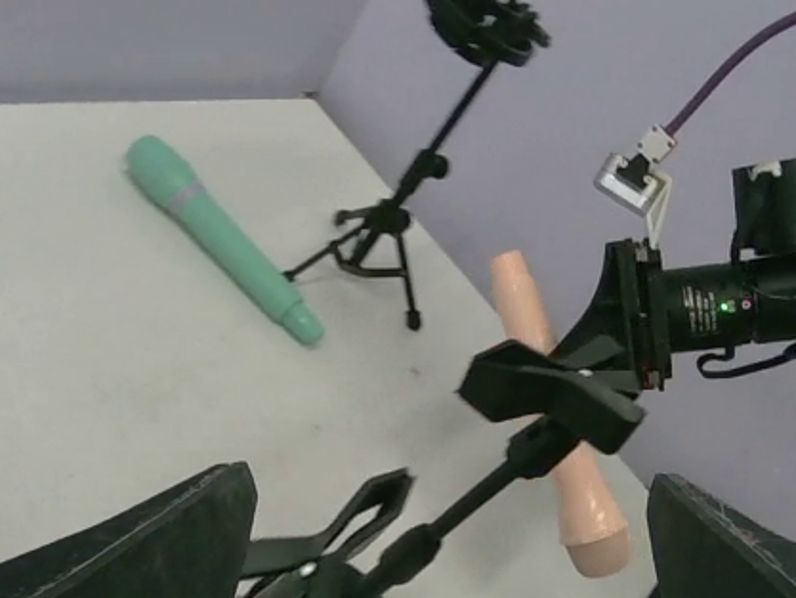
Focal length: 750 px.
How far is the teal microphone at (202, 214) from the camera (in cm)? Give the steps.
Physical span ~ 23.4 cm
Edge pixels: (132, 144), (322, 335)
Apparent span = sqrt((322 - 132)**2 + (335 - 144)**2) = 269 px
Depth = focal length * physical span / apparent span = 750 * 23.4 / 269 = 65.2 cm
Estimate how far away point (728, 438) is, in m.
0.851
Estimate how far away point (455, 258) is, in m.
0.950
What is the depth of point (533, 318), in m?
0.517
